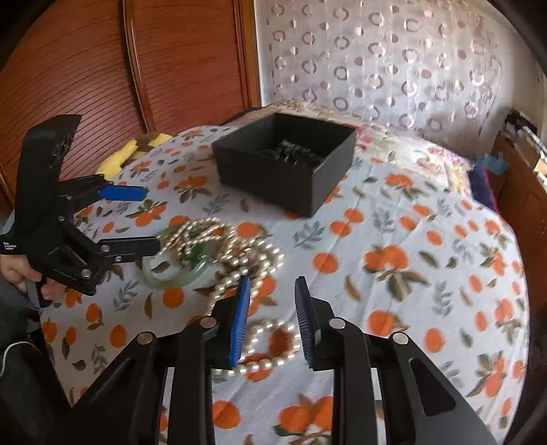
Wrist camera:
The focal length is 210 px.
Answer this for the image: the spot at (412, 304) closer to the camera than the spot at (243, 178)?
yes

Quick one: the spot at (207, 248) or the spot at (373, 202), which is farther out from the camera?
the spot at (373, 202)

How far is the spot at (165, 77) from where the picture was taken? Give it in meters.
0.68 m

Give me the direct distance from the spot at (165, 77) to the spot at (207, 248). Give it in meters.
0.98 m

Pick the farther one: the spot at (120, 337) or the spot at (256, 162).
the spot at (256, 162)

Not the pixel distance, the real one: how far is the spot at (373, 202) from the spot at (412, 304)? Give it in meters.
0.12 m

